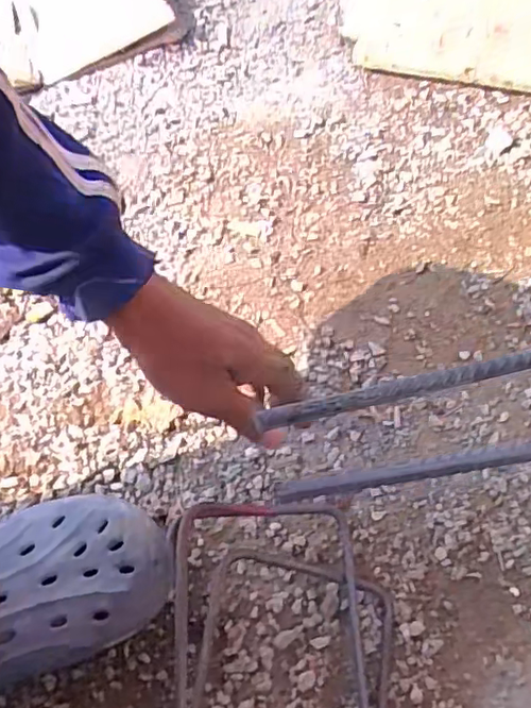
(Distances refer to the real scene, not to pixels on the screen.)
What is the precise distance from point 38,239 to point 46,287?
0.090 feet

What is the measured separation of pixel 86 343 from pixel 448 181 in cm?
38.4

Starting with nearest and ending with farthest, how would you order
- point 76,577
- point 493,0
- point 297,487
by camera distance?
point 297,487 < point 76,577 < point 493,0

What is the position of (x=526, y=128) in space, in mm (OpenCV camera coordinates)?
(276, -239, 641)

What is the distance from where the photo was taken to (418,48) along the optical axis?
69.6 centimetres

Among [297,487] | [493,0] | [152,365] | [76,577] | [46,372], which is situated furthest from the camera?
[493,0]

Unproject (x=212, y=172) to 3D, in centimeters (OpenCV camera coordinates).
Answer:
(-5.3, -18.6, 64.3)

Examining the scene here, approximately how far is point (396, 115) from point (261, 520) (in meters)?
0.454

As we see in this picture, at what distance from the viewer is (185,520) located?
41.4 centimetres

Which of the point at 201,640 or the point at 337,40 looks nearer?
the point at 201,640

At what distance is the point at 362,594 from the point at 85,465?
0.235 meters

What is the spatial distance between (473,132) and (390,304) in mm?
238

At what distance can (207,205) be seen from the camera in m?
0.625

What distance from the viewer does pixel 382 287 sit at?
1.840ft

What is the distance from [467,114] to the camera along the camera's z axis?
25.91 inches

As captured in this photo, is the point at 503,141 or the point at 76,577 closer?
the point at 76,577

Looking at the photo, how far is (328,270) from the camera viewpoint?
571mm

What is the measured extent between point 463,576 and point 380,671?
87 mm

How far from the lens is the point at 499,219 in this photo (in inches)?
23.22

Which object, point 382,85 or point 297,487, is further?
point 382,85

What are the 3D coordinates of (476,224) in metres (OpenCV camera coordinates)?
(0.204, -0.125, 0.588)

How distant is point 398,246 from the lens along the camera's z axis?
58.2 centimetres

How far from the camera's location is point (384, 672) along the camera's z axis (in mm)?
413
